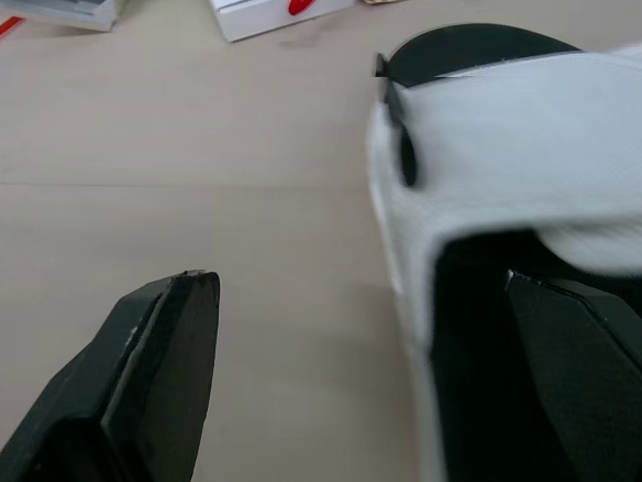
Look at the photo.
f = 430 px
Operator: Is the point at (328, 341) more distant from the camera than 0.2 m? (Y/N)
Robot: N.
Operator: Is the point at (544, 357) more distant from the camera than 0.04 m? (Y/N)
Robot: Y.
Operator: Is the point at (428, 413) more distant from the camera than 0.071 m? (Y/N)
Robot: Y.
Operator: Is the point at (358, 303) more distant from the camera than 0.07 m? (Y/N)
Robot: Y.
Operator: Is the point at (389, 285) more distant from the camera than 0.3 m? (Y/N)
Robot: N.
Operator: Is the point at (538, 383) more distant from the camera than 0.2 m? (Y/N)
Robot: N.
